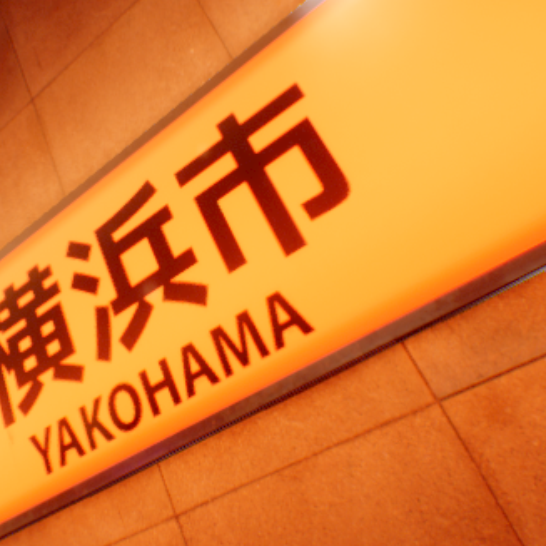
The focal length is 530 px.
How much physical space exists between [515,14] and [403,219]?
0.96 m

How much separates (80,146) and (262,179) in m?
1.56

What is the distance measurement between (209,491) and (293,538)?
47 cm

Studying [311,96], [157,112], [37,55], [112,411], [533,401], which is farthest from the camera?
[37,55]

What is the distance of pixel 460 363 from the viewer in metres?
2.50

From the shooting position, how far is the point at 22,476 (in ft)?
10.4

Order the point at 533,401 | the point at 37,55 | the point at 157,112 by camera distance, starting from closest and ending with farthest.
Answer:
the point at 533,401 < the point at 157,112 < the point at 37,55

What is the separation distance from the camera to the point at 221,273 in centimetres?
275

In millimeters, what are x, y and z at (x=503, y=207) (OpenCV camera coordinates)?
(885, -275, 2289)

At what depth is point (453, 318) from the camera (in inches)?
99.1

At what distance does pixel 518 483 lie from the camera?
2.39 metres

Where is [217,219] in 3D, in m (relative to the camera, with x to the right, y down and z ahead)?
(-0.30, -0.29, 2.79)

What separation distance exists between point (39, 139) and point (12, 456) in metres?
2.17

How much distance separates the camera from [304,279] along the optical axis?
8.46 feet

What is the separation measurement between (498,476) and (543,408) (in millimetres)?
326

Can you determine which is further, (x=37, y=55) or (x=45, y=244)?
(x=37, y=55)

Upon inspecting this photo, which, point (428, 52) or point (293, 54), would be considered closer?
point (428, 52)

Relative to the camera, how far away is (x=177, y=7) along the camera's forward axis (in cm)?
327

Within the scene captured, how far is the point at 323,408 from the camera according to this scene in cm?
270

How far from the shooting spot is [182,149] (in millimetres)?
2917

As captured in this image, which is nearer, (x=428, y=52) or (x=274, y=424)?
(x=428, y=52)

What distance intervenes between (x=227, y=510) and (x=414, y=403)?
1.09 metres

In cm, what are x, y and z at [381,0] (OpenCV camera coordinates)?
(51, -131, 254)
